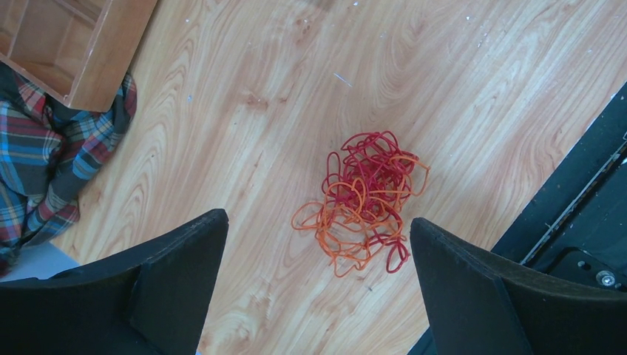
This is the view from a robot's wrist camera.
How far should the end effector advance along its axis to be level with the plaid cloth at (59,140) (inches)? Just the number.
7.1
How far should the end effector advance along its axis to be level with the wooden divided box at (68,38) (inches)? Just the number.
10.7
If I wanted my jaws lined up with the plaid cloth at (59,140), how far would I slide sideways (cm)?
left 30.1
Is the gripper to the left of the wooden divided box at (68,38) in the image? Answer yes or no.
no
